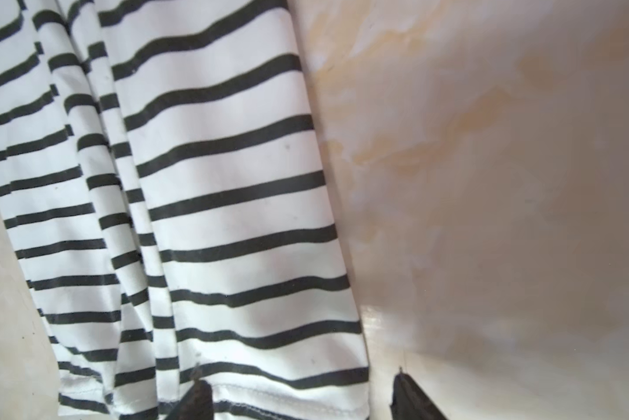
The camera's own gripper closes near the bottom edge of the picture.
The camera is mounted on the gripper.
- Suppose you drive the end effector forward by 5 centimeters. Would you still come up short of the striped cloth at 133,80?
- yes
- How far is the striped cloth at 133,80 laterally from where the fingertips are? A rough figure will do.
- Roughly 0.06 meters to the left.
